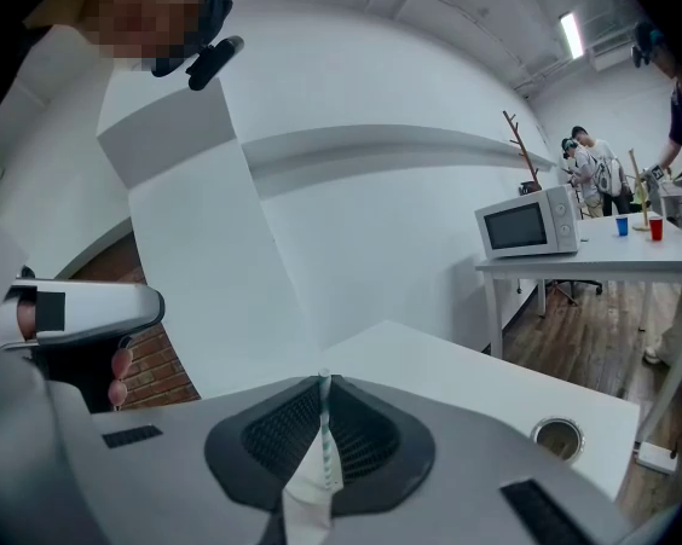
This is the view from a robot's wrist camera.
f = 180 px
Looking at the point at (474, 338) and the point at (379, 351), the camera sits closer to the point at (379, 351).
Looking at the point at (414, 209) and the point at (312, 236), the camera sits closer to the point at (312, 236).
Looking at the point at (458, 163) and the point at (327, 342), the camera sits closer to the point at (327, 342).
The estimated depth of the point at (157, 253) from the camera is 14 inches.
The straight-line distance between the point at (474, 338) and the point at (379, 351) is 39 inches.
